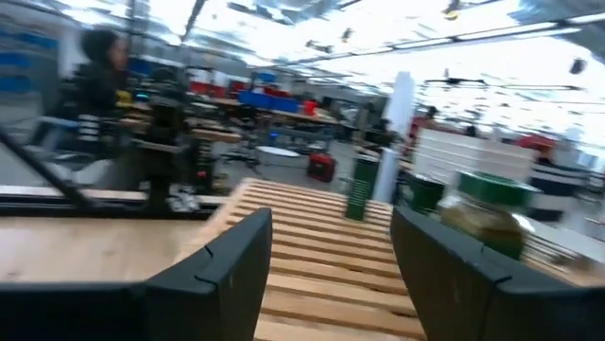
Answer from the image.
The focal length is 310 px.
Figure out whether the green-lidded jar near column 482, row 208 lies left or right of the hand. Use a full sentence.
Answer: To grasp the green-lidded jar near column 482, row 208, the jaws have to slide right.
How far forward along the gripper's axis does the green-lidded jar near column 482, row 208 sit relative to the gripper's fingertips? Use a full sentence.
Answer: The forward distance from the fingertips along the gripper's axis to the green-lidded jar near column 482, row 208 is 82mm.
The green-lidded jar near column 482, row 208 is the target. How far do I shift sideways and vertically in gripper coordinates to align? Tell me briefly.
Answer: Move the gripper 108mm to the right and 38mm down.
